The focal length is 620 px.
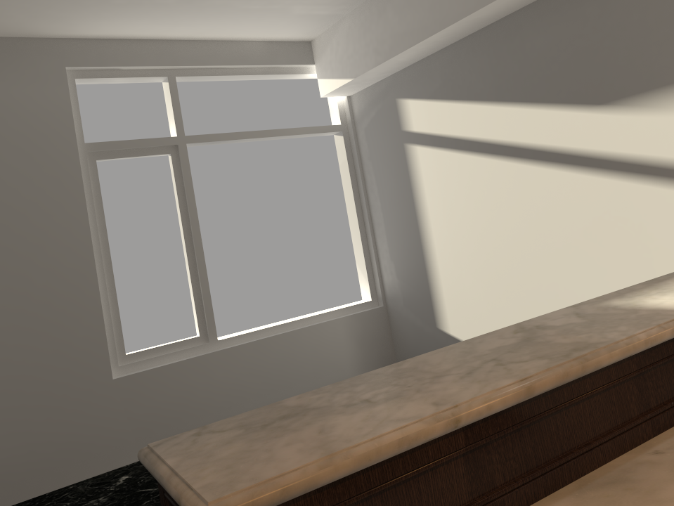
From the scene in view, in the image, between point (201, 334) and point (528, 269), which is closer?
point (528, 269)

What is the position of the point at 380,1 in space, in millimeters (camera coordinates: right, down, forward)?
(318, -1830, 4368)

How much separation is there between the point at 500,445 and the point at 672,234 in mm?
2665

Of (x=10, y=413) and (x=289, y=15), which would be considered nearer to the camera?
(x=10, y=413)

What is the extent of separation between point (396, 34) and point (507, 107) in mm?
983

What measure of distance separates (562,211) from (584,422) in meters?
2.88

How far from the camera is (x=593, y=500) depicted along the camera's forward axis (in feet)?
3.13

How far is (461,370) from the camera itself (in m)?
1.08

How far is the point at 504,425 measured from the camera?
957mm

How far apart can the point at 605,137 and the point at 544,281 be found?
1.02 m

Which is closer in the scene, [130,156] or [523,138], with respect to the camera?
[523,138]

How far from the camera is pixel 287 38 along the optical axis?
16.8 feet

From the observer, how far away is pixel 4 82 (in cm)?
408

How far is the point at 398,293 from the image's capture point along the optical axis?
17.7 ft

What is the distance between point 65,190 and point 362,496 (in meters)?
3.99

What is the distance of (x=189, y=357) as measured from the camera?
186 inches

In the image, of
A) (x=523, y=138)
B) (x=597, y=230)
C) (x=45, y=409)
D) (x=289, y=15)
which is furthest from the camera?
(x=289, y=15)

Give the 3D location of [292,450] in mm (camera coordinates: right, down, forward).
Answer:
(-58, 257, 845)

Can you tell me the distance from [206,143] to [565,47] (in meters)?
2.81

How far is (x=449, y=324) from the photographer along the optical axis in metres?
4.86

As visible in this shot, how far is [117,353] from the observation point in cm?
451

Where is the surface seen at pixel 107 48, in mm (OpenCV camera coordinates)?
(-1683, -1496, 4438)

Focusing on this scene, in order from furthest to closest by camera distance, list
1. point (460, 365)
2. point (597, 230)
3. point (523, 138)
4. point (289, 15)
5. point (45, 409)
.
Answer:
point (289, 15)
point (45, 409)
point (523, 138)
point (597, 230)
point (460, 365)
